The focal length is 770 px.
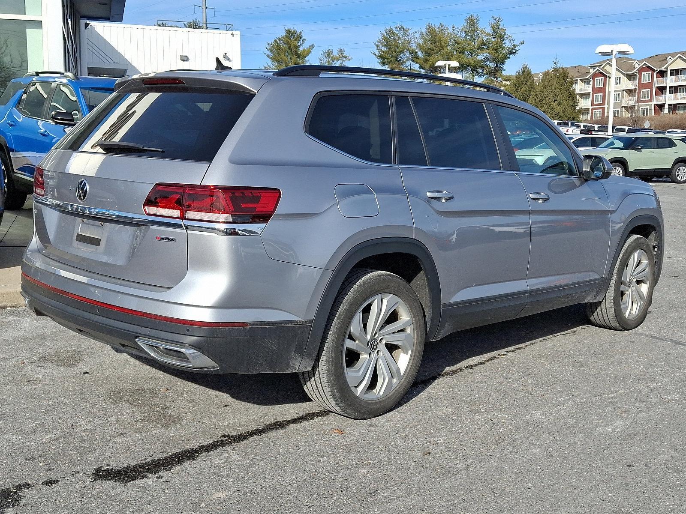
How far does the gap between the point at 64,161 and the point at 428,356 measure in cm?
272

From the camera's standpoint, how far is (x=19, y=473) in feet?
11.0

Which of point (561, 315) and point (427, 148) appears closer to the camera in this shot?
point (427, 148)

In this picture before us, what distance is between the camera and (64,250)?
155 inches

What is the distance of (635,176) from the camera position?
27.5m

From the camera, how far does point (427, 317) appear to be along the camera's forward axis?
14.4 feet

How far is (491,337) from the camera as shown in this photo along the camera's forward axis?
19.4 ft

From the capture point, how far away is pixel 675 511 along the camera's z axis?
318 centimetres

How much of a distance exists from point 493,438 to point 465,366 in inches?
49.8

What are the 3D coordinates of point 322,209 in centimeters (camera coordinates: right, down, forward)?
(-10, -22, 362)

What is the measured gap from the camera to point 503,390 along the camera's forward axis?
4.63m

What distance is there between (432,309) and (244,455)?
1387 mm

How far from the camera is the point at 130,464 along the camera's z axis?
346 cm

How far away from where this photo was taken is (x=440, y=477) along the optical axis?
3.43 metres

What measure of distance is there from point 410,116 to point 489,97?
0.83m

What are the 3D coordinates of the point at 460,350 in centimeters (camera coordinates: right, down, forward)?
(85, 67, 552)

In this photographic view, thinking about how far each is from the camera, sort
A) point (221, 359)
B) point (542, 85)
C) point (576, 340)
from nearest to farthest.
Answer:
1. point (221, 359)
2. point (576, 340)
3. point (542, 85)

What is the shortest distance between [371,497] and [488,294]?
1801mm

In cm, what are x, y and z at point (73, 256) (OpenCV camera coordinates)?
(-136, 0, 388)

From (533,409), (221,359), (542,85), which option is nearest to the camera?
(221,359)

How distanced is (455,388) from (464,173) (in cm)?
129

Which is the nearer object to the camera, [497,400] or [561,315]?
[497,400]
